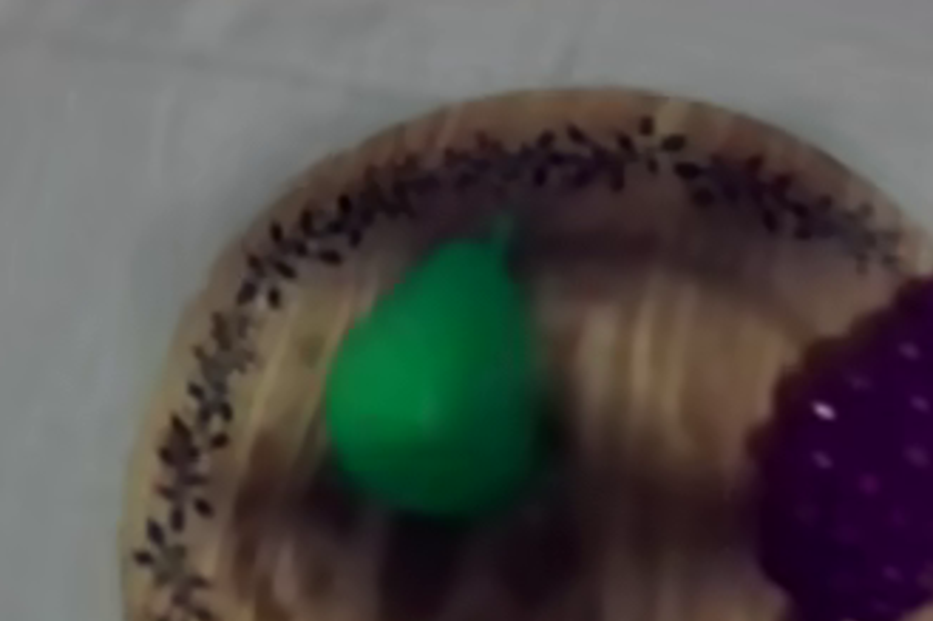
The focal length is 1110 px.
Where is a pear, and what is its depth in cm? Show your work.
Pixel: (432, 395)
Endpoints: (408, 274), (458, 518)
Span in pixels = sqrt((458 - 408)**2 + (518 - 274)**2) = 249 px
Physical span ~ 7.4 cm
Distance = focal length * physical span / span in pixels = 1110 * 7.4 / 249 = 33.0 cm
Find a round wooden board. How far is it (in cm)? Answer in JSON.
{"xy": [716, 250], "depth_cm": 34.4}
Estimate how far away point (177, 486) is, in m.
0.364
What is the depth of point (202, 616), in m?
0.364
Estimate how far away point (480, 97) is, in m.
0.360
